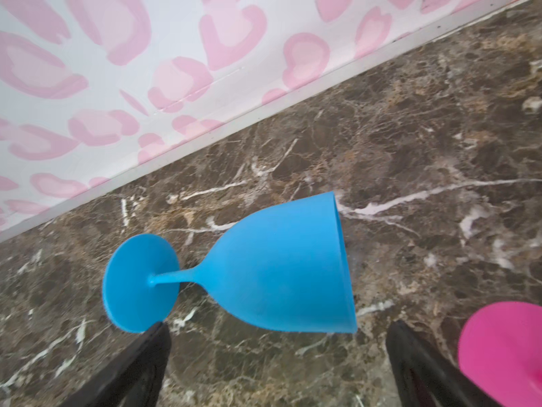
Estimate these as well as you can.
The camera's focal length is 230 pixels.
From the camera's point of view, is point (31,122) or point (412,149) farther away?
Farther: point (31,122)
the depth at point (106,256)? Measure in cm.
Approximately 27.7 cm.
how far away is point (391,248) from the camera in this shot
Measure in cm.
Roughly 17.7 cm.
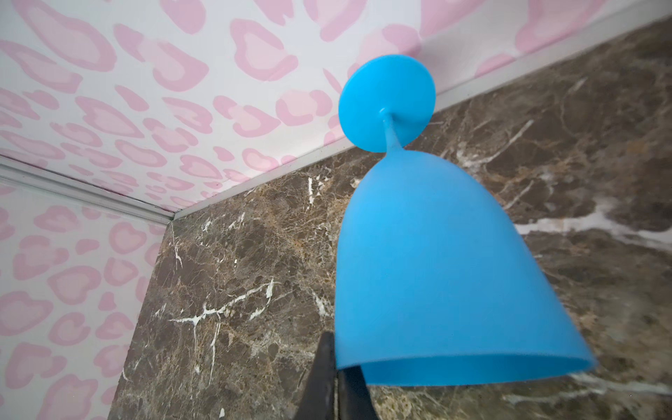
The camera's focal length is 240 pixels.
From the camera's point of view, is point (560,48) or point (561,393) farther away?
Farther: point (560,48)
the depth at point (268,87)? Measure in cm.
Approximately 27.0 cm.
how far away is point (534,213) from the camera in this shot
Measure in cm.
Roughly 16.3 cm.
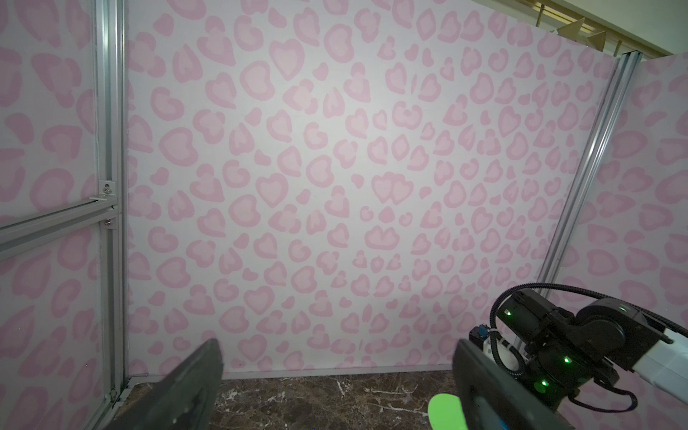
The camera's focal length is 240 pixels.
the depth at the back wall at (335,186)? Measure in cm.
Approximately 59.6 cm.
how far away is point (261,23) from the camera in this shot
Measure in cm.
Roughly 48.5 cm.
